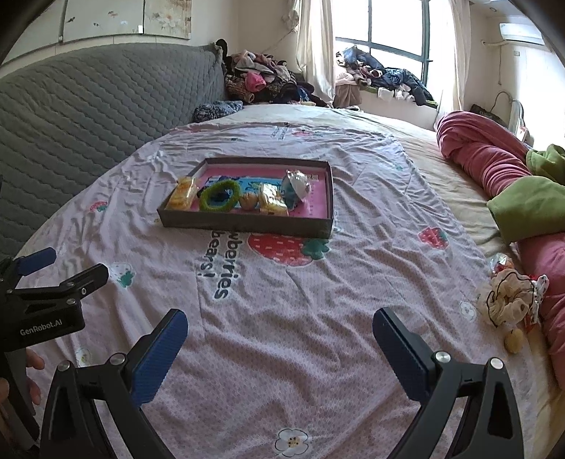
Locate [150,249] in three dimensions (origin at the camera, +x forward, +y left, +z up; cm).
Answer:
(31.4, 21.1, -2.9)

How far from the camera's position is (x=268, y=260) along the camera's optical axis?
300 millimetres

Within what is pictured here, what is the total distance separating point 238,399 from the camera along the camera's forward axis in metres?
0.150

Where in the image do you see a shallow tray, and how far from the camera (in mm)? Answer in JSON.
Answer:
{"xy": [247, 222], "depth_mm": 346}

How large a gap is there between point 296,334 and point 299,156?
471 millimetres

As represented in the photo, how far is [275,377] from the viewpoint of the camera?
0.170 meters

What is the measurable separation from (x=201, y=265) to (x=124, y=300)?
12.0cm

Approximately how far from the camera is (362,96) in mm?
2252

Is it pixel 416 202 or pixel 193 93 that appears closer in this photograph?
pixel 416 202

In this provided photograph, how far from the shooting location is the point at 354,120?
1.157 meters

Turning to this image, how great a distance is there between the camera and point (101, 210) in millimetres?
399

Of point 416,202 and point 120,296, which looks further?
point 416,202

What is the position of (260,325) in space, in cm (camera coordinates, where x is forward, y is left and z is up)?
(21.4, 2.3, -9.7)

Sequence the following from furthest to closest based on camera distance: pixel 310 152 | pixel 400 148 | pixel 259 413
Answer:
pixel 400 148
pixel 310 152
pixel 259 413

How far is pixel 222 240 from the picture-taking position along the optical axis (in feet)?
1.111

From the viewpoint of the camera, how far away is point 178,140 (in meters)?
0.755

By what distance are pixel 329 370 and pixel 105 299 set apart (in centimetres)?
29.7

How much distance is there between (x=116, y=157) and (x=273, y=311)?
880 mm
